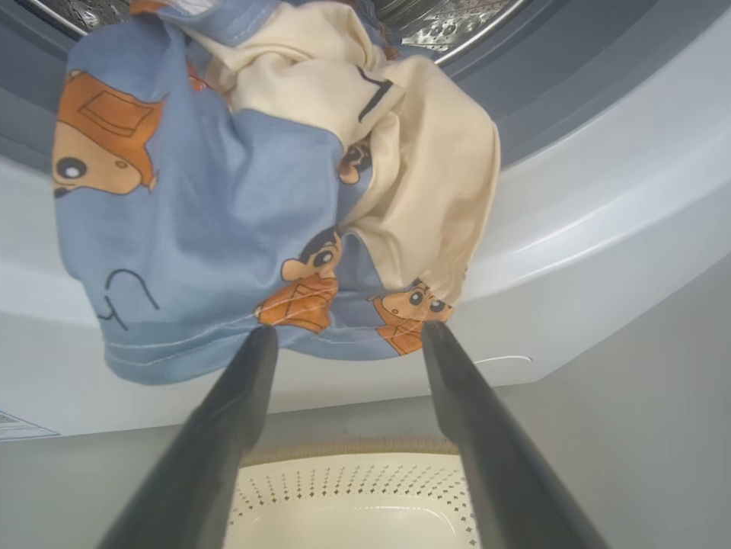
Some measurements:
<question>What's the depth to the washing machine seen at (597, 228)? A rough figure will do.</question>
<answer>209 mm</answer>
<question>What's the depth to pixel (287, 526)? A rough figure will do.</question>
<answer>358 mm</answer>
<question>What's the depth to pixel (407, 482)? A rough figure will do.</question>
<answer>342 mm</answer>
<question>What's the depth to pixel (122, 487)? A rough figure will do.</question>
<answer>347 mm</answer>
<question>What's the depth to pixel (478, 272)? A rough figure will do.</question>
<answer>237 mm</answer>
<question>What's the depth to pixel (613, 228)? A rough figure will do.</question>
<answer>206 mm</answer>
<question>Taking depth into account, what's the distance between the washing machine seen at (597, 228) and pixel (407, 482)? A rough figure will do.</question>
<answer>269 mm</answer>
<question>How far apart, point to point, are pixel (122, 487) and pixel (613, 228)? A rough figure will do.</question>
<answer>458 mm</answer>
